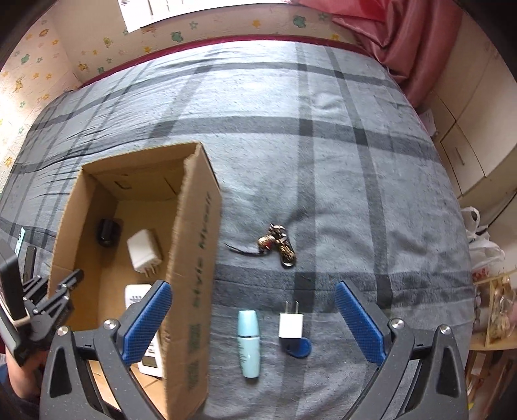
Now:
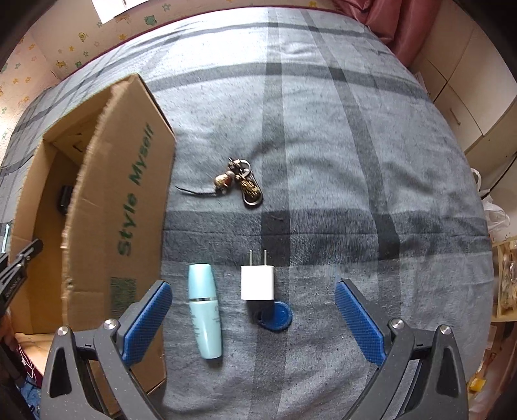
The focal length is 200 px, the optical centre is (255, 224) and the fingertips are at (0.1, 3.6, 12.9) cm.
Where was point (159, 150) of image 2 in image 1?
[213, 212]
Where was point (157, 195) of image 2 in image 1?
[211, 252]
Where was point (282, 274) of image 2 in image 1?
[307, 318]
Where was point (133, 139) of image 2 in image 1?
[200, 210]
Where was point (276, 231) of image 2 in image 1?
[304, 287]
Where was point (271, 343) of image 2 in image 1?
[295, 366]
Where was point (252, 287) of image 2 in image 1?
[287, 329]
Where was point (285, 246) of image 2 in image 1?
[310, 298]
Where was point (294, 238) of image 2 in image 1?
[317, 294]
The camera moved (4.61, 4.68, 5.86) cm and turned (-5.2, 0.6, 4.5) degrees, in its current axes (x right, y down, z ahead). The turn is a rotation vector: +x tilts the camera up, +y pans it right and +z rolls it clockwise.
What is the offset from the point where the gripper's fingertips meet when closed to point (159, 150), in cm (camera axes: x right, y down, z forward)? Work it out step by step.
Same point in image 1: (213, 212)
Lens distortion: too large to triangulate
Depth: about 18.5 cm
Right of the camera: about -10.3 cm
Down from the camera: about -7.9 cm
Offset = (right, down, depth) - fingertips = (-10.3, -7.9, 18.5) - (0.1, 3.6, 12.9) = (-10.4, -11.5, 5.6) cm
Is that point where the fingertips would close? no
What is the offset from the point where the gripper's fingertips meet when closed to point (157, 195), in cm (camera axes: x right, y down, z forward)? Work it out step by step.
Same point in image 1: (211, 252)
Lens distortion: too large to triangulate
Depth: about 18.6 cm
Right of the camera: about -10.0 cm
Down from the camera: about -3.0 cm
Offset = (right, down, depth) - fingertips = (-10.0, -3.0, 18.6) - (0.1, 3.6, 12.9) = (-10.1, -6.6, 5.7) cm
Is that point where the fingertips would close? no
